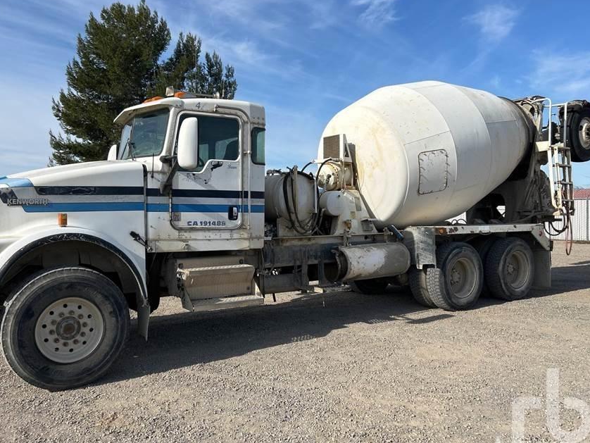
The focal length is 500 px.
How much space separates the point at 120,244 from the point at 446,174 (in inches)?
212

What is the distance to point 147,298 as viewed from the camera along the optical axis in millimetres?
5614

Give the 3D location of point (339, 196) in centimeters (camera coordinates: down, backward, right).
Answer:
(-41, -815, 70)

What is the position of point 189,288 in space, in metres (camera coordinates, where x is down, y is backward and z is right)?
(0.79, -5.89, -1.24)

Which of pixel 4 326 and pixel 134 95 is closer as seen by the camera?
pixel 4 326

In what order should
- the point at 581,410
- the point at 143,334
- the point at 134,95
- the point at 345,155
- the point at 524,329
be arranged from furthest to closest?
the point at 134,95, the point at 345,155, the point at 524,329, the point at 143,334, the point at 581,410

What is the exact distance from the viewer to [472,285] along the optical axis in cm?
892

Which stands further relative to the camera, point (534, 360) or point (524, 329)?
point (524, 329)

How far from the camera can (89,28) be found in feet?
66.8

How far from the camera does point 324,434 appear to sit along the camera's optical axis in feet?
12.5

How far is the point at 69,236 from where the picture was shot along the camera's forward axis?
501 centimetres

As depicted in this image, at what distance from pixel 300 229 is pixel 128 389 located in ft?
12.0

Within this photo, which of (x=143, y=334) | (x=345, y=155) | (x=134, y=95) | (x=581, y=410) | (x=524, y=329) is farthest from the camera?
(x=134, y=95)

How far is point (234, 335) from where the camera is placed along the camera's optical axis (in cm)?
679

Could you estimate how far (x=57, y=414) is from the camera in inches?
164

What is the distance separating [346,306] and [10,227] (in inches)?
222

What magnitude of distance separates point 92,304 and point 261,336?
2446 mm

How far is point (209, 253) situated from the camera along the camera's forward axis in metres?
6.34

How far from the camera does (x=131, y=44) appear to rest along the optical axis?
1966 centimetres

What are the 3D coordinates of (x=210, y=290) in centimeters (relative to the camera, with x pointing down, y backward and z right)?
(84, -608, -103)

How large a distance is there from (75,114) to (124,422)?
57.2ft

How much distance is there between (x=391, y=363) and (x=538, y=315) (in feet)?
12.3

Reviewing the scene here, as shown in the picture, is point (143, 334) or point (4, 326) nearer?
point (4, 326)
